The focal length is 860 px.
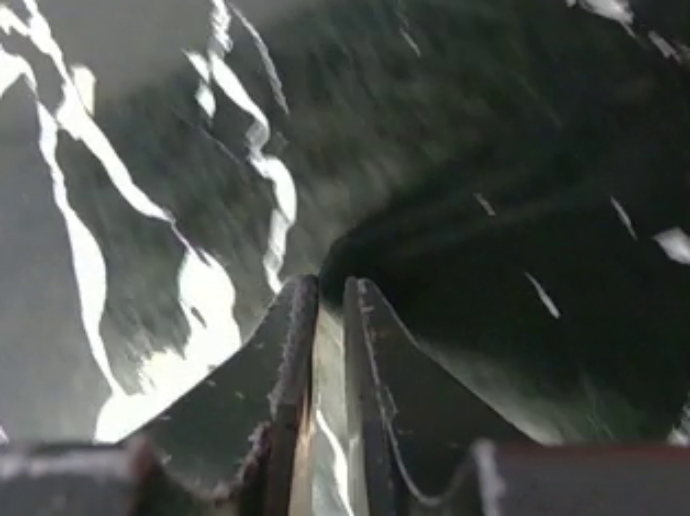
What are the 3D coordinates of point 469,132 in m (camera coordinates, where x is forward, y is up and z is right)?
(0.140, 0.021, 0.020)

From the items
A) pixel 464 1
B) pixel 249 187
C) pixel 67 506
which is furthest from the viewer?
pixel 249 187

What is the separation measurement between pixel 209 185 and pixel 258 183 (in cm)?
1.0

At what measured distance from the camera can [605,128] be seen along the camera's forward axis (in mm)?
132

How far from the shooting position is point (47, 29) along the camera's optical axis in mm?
164

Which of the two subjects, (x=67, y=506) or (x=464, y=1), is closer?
(x=67, y=506)

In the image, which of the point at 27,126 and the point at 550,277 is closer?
the point at 550,277

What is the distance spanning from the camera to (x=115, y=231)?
0.170 meters

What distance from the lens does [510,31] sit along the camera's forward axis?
0.133 metres

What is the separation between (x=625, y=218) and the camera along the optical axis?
0.135 meters

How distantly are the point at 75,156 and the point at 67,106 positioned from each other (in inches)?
0.40

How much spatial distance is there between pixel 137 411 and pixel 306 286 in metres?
0.061

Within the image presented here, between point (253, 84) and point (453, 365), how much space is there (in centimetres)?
7.1

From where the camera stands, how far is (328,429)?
16.3 cm

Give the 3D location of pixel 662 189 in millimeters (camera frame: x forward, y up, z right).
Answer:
(132, 11, 49)

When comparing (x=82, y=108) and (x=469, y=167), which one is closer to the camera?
(x=469, y=167)

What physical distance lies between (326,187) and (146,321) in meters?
0.049

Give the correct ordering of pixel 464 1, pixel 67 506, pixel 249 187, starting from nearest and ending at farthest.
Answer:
1. pixel 67 506
2. pixel 464 1
3. pixel 249 187

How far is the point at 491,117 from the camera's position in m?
0.138

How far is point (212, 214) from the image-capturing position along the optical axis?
16.1 centimetres

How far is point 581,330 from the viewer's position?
0.142 metres

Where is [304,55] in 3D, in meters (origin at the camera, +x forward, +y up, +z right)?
(0.147, 0.035, -0.007)
